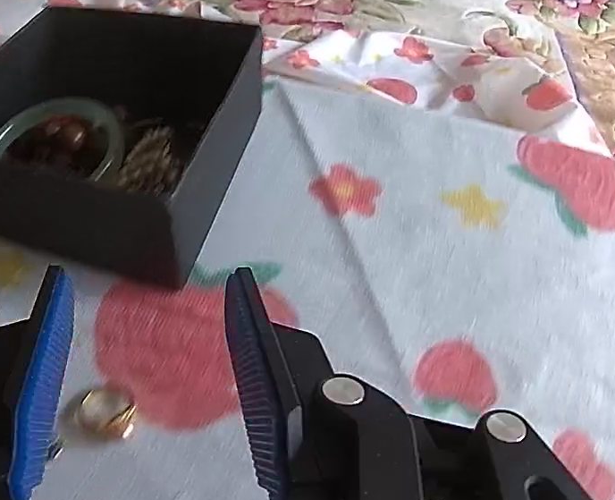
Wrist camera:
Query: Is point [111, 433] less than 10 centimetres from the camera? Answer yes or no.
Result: No
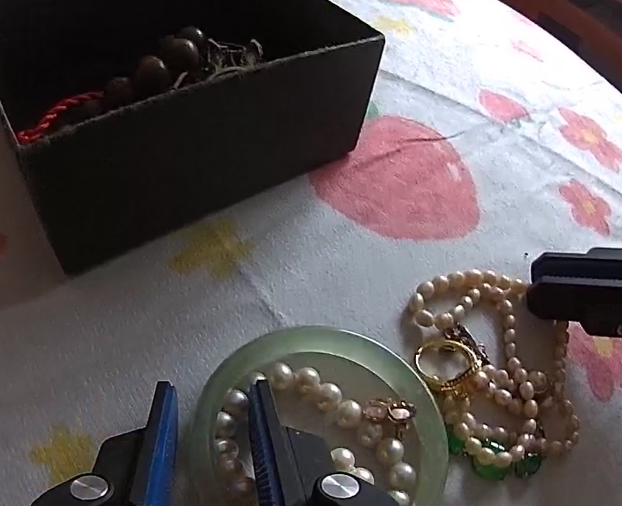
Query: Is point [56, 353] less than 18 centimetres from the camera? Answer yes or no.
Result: Yes
